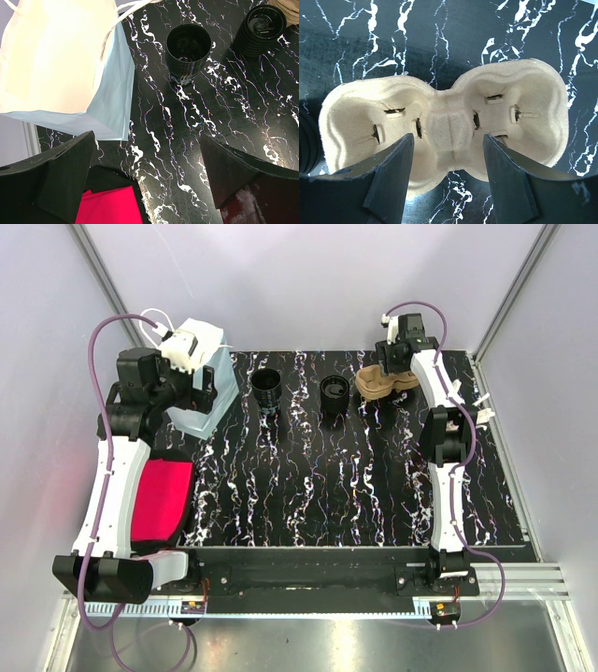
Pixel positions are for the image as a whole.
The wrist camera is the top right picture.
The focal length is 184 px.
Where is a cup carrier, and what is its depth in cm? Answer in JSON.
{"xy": [448, 116], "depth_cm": 13.3}
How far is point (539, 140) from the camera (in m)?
0.168
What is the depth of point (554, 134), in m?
0.151
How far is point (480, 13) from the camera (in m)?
0.214
